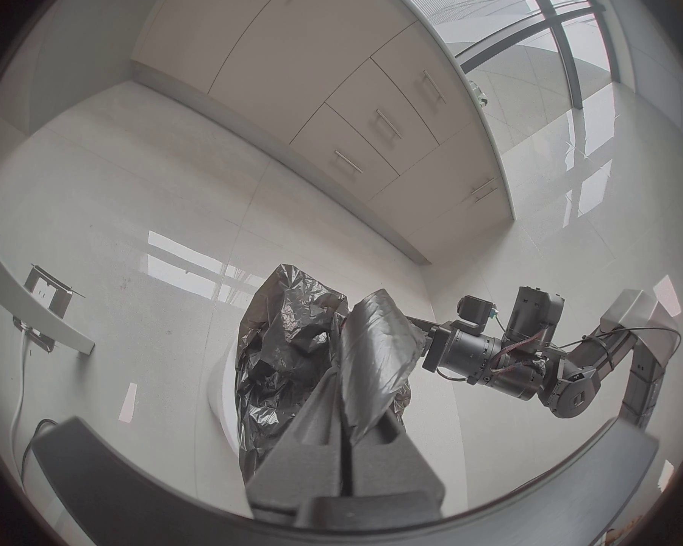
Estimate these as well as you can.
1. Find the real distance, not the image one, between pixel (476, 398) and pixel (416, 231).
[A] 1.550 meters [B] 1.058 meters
[B]
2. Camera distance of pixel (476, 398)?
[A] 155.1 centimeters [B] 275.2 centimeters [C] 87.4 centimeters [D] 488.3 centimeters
[C]
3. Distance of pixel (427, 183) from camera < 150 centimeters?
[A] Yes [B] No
[A]
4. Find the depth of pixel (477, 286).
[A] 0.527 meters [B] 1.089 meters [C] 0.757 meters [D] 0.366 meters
[B]
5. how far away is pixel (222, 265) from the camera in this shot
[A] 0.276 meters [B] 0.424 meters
[B]
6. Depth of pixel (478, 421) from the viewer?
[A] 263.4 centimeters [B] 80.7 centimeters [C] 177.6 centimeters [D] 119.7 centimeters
[B]
